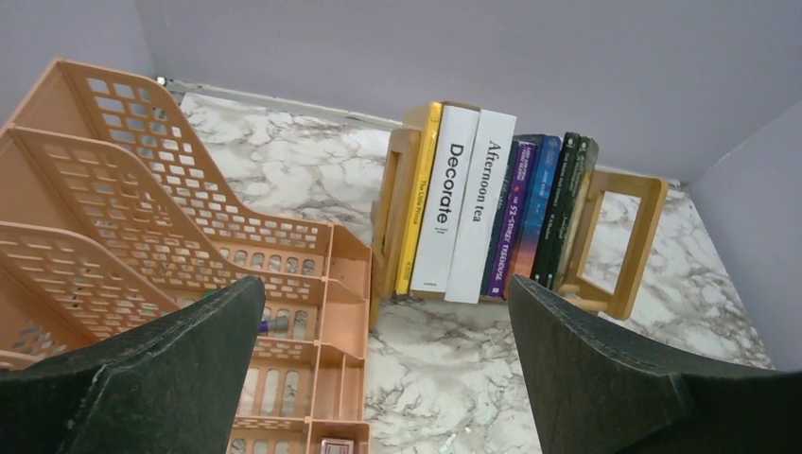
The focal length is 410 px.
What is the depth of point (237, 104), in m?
0.73
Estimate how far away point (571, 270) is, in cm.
68.3
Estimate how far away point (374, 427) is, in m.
0.51
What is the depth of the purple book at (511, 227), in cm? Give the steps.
Actual span: about 19.3 cm
Opposite edges: (497, 296), (529, 143)
Span in pixels = sqrt((529 - 497)^2 + (296 - 143)^2) = 156 px
Depth = focal length * actual span / span in pixels = 410 * 19.3 / 156 = 50.7 cm
